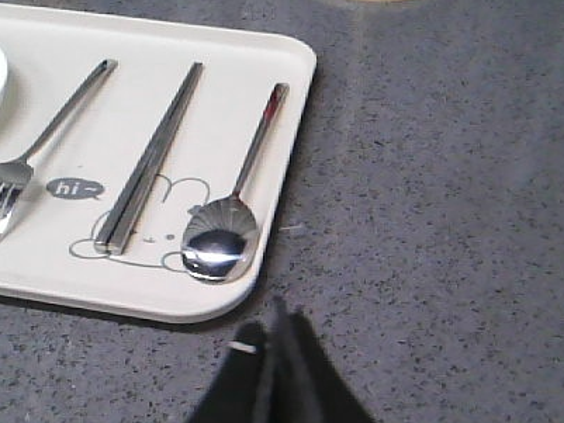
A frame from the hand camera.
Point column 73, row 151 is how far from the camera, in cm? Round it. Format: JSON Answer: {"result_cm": 40}
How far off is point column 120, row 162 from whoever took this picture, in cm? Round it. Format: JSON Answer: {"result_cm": 40}
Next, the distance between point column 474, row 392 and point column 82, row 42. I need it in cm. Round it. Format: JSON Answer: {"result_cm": 36}
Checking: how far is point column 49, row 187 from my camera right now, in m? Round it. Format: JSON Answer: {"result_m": 0.38}
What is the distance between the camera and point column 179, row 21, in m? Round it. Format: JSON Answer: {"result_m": 0.53}
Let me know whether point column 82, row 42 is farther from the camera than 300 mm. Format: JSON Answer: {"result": true}
